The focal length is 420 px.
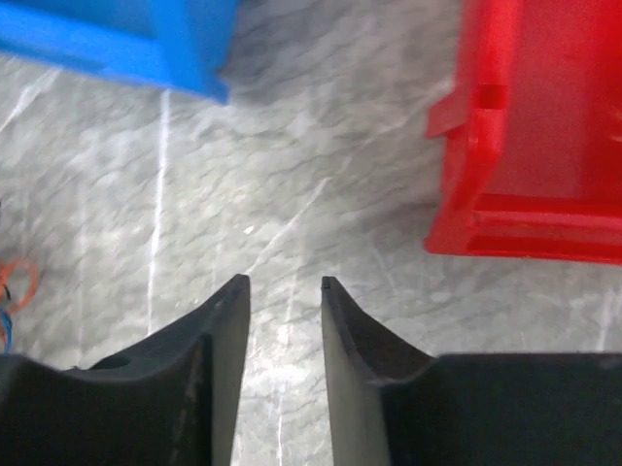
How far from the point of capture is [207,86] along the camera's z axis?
6.08 inches

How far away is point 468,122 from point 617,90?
0.116 m

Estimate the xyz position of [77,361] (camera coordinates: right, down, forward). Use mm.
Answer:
(-131, 72, 232)

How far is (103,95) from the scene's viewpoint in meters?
0.210

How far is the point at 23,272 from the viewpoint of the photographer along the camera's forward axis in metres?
0.226

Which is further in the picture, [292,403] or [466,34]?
[292,403]

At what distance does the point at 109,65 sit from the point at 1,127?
0.109 meters

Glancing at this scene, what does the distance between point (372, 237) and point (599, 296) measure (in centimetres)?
11.3

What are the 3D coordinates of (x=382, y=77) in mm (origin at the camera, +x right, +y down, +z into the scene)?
(34, -74, 199)

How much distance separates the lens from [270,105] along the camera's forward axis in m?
0.205

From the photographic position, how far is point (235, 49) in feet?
0.663

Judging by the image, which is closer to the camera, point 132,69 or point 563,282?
point 132,69

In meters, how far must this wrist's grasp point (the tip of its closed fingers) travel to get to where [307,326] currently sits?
0.077

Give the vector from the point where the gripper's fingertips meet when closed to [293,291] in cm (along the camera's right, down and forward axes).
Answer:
(0.1, 1.2, 6.8)

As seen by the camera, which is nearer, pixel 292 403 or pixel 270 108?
pixel 270 108

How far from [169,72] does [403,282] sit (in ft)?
0.467

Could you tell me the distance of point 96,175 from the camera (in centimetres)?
21.6

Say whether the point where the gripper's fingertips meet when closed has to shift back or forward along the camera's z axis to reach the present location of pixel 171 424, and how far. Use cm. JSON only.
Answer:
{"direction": "back", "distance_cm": 9.2}

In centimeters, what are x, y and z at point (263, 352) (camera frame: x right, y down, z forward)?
(-2.5, 6.3, 22.3)

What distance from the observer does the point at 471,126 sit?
125 mm

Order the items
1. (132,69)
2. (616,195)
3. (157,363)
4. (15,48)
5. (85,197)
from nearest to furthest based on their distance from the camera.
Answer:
(157,363), (132,69), (15,48), (616,195), (85,197)

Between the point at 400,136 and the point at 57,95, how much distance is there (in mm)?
175

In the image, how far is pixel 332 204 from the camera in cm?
21.0

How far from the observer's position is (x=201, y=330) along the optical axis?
9.2 cm

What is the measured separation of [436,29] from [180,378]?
192 millimetres

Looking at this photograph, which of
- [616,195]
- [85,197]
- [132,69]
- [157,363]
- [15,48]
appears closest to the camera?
[157,363]

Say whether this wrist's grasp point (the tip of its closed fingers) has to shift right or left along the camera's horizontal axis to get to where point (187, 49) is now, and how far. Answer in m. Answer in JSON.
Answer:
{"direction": "left", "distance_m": 0.030}
